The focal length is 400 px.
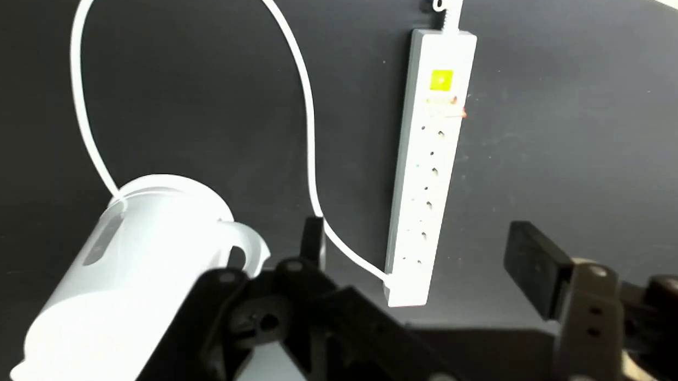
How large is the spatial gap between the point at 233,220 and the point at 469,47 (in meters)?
0.31

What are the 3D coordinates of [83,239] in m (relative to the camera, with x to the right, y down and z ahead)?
(-0.285, 0.055, 0.453)

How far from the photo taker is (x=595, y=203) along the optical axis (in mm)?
507

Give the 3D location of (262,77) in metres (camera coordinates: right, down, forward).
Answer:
(-0.074, -0.110, 0.390)

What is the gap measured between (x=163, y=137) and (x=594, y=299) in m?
0.40

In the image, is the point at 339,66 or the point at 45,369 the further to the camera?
the point at 339,66

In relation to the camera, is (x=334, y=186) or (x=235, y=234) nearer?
(x=235, y=234)

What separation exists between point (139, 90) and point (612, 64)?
1.573ft

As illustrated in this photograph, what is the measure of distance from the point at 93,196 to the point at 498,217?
0.47m

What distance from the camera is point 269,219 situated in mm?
469

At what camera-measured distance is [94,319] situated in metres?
0.28

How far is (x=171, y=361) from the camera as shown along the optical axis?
0.08m

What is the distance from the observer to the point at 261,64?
15.11 inches

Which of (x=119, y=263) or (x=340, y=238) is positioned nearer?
(x=119, y=263)

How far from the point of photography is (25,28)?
1.151ft

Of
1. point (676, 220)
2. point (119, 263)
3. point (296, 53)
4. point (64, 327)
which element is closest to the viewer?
point (64, 327)

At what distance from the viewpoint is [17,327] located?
1.653ft

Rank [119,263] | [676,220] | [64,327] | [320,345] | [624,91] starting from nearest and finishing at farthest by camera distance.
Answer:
[320,345]
[64,327]
[119,263]
[624,91]
[676,220]

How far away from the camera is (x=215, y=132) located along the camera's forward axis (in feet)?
1.35

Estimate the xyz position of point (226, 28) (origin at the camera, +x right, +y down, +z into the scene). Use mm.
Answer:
(-102, -147, 365)

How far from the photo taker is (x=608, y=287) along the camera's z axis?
11.0 cm

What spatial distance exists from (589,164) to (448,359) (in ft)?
1.61

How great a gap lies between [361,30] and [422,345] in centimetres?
35.0
